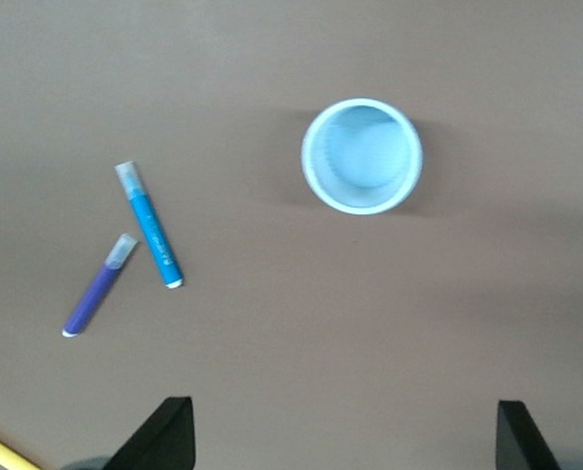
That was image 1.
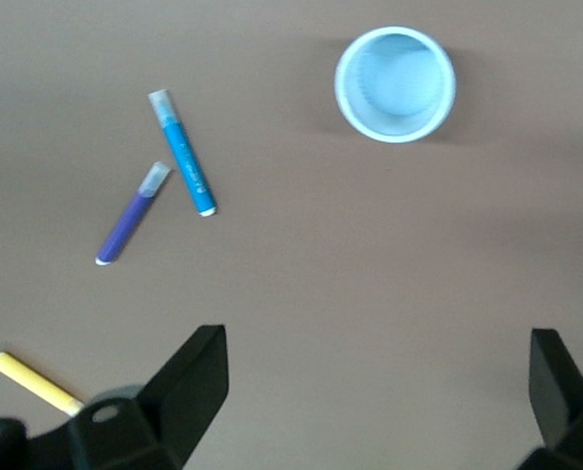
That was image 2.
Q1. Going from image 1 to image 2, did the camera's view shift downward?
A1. yes

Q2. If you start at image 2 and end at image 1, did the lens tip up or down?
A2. up

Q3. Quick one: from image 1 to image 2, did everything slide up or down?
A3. up

